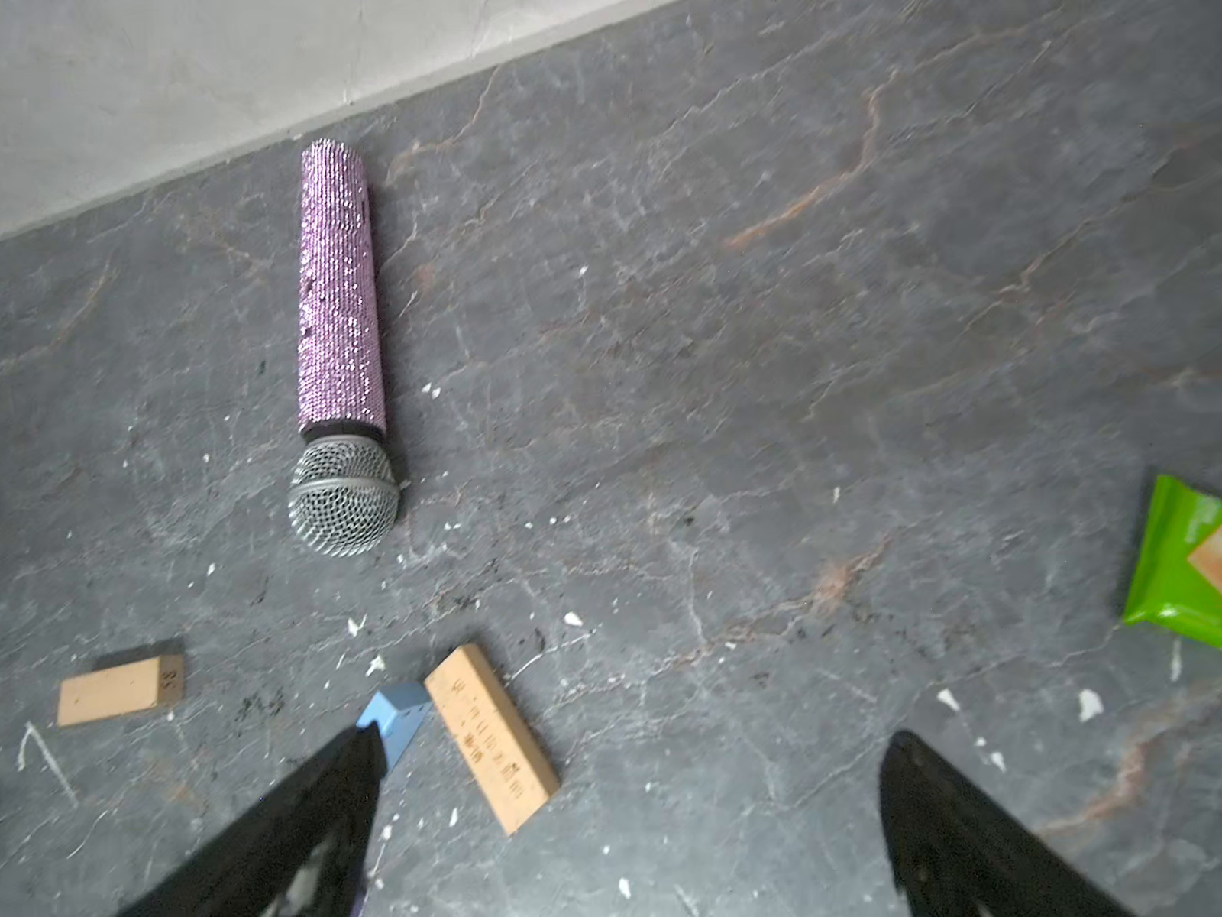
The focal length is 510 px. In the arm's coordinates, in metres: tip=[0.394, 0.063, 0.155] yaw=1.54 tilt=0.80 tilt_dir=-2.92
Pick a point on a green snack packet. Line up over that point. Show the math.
Green snack packet: at (1219, 555)
Where the gripper would land: (704, 678)
Offset right in the image ~ 0.185 m
Offset up in the image ~ 0.042 m
Image right, in the arm's axes = (cos(yaw), sin(yaw)) = (cos(1.54), sin(1.54)) = (0.031, 1.000)
Image up, in the arm's axes = (-sin(yaw), cos(yaw)) = (-1.000, 0.031)
Move = offset right * image right + offset up * image up = 0.185 * (0.031, 1.000) + 0.042 * (-1.000, 0.031) = (-0.036, 0.186) m
New position = tip + move = (0.394, 0.063) + (-0.036, 0.186) = (0.358, 0.249) m
Length of the move = sqrt((-0.036)**2 + 0.186**2) = 0.189 m
Lined up before the move (within 0.02 m)? 0.189 >= 0.02, so no
